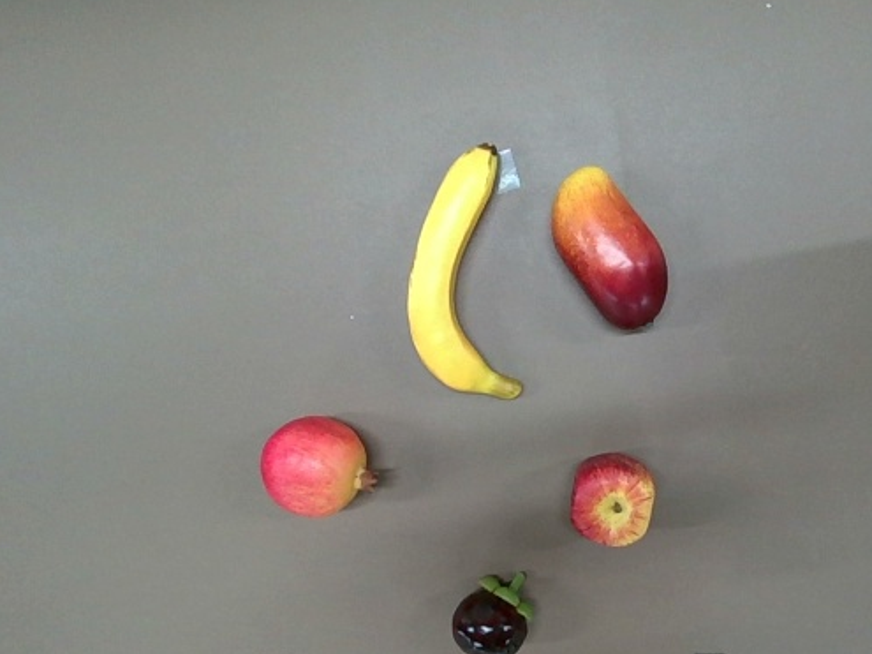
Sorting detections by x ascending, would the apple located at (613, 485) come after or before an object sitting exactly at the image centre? After
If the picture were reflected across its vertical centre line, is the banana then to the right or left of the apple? Right
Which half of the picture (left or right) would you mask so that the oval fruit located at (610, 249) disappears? Right
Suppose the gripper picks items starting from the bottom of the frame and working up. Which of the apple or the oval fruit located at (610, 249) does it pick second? The oval fruit
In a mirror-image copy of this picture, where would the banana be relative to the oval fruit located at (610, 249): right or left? Right
